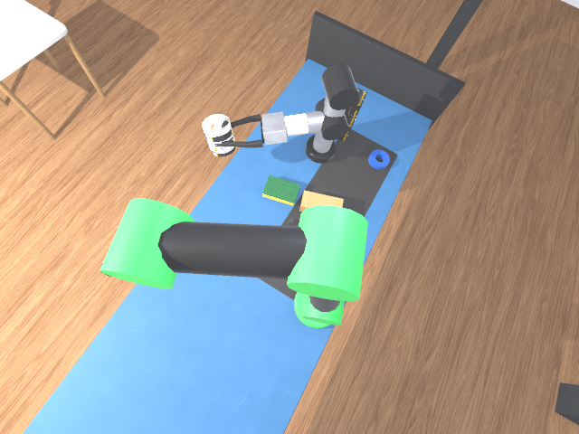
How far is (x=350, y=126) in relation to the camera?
1.055 metres

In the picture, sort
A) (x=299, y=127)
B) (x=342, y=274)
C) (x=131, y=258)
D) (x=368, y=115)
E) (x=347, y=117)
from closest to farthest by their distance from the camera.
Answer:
(x=342, y=274)
(x=131, y=258)
(x=299, y=127)
(x=347, y=117)
(x=368, y=115)

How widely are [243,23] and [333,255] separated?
2420 millimetres

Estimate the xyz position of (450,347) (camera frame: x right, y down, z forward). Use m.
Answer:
(0.811, 0.660, 1.605)

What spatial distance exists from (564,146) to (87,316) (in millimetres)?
3054

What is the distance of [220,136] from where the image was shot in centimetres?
87.3

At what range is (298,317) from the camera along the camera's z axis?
0.882m

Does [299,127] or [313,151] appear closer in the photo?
[299,127]

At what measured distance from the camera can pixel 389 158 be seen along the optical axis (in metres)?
1.106

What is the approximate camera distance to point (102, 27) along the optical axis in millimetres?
2153

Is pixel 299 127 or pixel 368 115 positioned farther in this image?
pixel 368 115

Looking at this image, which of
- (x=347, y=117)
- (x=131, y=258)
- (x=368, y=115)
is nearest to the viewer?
(x=131, y=258)

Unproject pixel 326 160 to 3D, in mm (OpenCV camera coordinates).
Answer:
(124, -192, 1077)

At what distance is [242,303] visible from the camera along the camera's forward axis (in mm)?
901

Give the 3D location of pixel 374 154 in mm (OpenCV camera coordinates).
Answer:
(298, -219, 1107)

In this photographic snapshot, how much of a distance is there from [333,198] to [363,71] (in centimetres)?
53.8

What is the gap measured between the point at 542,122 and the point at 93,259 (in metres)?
2.955

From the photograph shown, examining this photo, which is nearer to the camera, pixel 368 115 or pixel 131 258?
pixel 131 258

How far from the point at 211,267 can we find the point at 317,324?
52.0 centimetres

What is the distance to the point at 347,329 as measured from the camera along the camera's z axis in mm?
1589

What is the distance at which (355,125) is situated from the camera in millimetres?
1169

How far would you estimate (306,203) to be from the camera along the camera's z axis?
3.239 ft

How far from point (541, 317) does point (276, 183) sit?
1.686 meters
